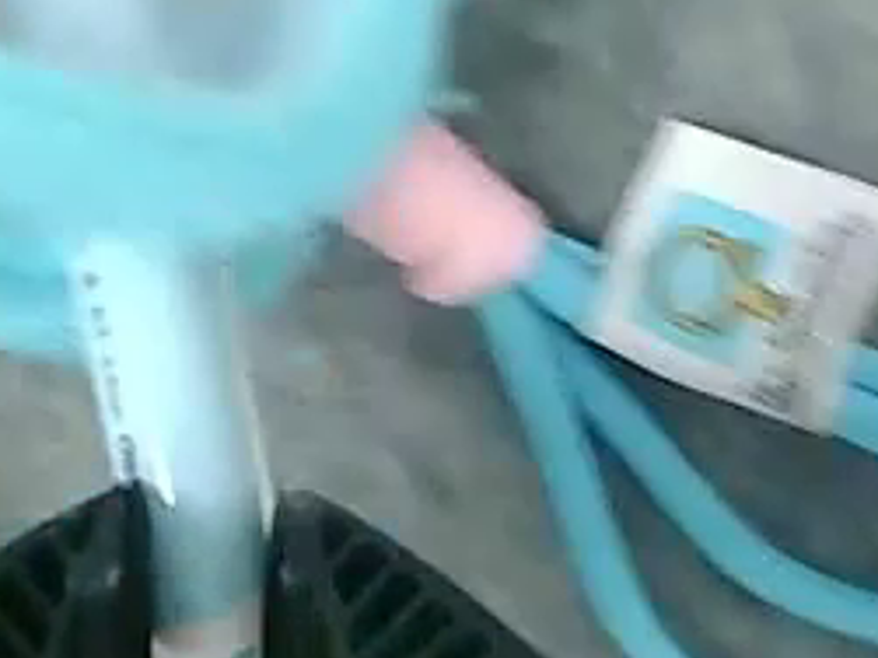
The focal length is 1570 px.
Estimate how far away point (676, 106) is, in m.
0.185
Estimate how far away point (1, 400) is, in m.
0.181
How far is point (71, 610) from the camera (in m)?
0.113
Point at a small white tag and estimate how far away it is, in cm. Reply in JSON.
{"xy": [750, 257], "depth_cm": 18.4}
